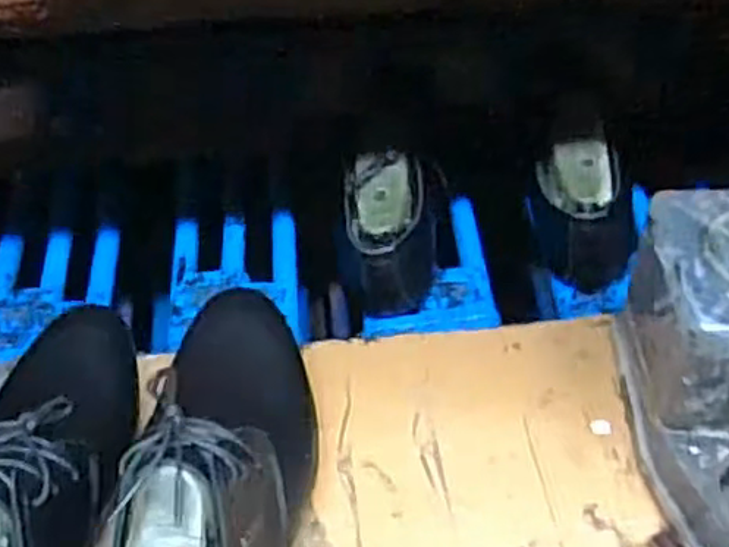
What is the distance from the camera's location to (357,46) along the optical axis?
2.809 ft

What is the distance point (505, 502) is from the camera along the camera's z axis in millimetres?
506

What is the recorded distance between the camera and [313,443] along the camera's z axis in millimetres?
522

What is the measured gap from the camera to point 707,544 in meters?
0.46

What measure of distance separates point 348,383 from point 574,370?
14.1 cm

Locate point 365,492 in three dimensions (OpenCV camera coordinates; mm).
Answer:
(1, 125, 509)

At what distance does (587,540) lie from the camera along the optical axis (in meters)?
0.49

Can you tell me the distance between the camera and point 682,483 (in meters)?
0.48

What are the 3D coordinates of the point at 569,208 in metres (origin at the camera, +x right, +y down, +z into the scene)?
(0.138, -0.042, 0.622)

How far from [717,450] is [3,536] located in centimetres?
35.3

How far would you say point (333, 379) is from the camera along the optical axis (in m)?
0.57

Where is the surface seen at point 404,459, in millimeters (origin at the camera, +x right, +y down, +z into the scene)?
(23, 110, 526)

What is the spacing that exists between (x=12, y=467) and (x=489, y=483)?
257 millimetres

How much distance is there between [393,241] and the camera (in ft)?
1.97

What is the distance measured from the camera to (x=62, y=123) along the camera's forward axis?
2.677 ft
